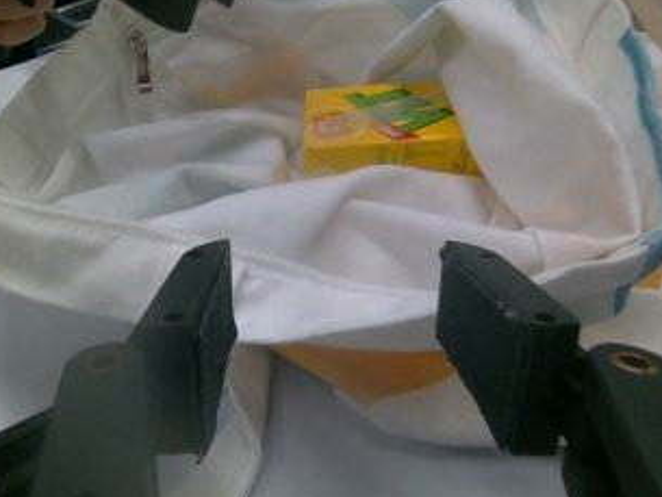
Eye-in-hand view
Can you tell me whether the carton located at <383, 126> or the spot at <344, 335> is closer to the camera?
The spot at <344, 335>

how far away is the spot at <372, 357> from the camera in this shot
16.0 cm

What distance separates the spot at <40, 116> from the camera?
22.1 cm

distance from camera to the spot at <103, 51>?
25.4 cm

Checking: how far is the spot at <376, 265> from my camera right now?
17.2 cm

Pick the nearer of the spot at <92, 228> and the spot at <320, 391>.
The spot at <92, 228>

